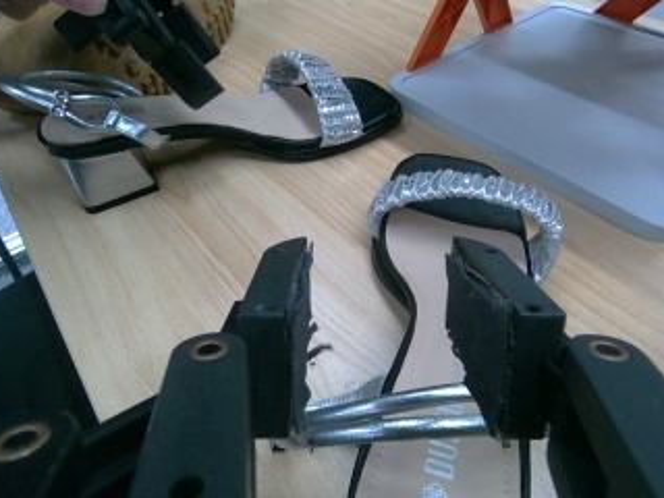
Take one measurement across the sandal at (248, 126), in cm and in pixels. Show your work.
True span ≈ 23.4 cm
Edge pixels: (45, 143), (401, 115)
Apparent span = √((401 - 45)² + (143 - 115)²) = 357 px
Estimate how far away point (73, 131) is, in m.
0.269
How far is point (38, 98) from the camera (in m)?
0.240
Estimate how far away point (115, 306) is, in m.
0.247
